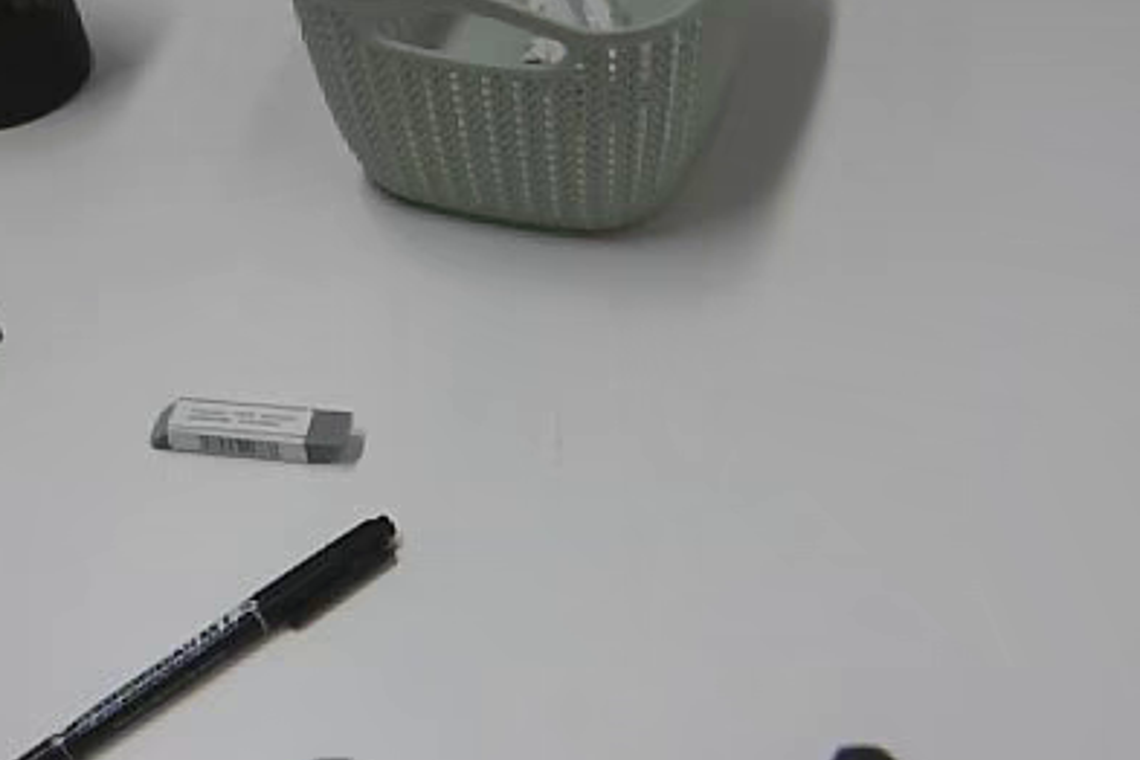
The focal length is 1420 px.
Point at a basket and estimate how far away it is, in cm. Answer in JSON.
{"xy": [526, 100], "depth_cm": 46.0}
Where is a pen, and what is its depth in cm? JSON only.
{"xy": [181, 668], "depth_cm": 39.1}
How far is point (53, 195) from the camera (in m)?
0.53
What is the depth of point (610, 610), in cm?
41.0
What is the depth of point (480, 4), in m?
0.47
